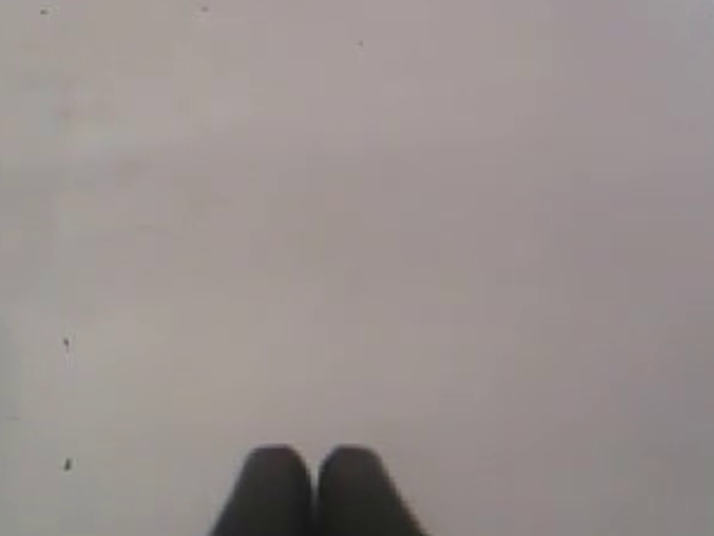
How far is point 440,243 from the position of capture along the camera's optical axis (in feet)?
1.521

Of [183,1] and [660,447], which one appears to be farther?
[183,1]

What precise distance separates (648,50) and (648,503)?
0.330m

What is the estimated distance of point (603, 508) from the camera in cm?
35.1

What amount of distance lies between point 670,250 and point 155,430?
0.708 ft

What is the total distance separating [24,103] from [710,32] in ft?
1.184

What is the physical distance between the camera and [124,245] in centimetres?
45.8

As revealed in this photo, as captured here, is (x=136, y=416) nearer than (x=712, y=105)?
Yes

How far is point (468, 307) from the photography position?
0.430 m

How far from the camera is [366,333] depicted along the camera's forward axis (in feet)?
1.364

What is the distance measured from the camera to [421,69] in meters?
0.596

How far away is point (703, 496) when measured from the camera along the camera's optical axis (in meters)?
0.357

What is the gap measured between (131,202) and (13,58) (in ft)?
0.540

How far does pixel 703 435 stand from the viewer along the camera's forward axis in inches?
14.87

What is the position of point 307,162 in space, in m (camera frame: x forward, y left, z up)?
(0.516, 0.022, 0.047)

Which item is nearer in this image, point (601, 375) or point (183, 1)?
point (601, 375)

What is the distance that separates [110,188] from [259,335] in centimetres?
12.2

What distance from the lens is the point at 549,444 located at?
0.372 meters

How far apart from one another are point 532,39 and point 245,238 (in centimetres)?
24.1

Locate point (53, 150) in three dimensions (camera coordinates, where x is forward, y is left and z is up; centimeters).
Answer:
(51.9, 13.7, 5.3)

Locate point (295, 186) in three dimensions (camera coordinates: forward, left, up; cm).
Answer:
(49.9, 2.6, 3.5)
